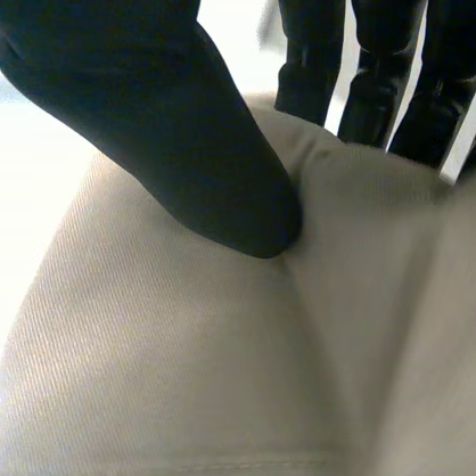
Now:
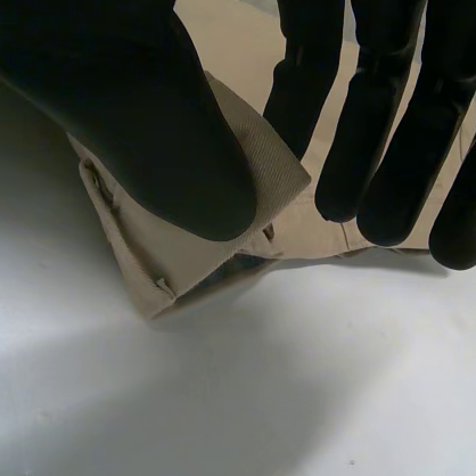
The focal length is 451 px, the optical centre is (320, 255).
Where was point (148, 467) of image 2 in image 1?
out of view
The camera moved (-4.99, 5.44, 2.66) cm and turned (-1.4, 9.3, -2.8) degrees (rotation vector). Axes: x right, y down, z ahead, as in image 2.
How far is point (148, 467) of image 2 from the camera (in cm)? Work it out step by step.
In image 1: out of view, so can't triangulate
Depth by eye ≈ 14.2 cm
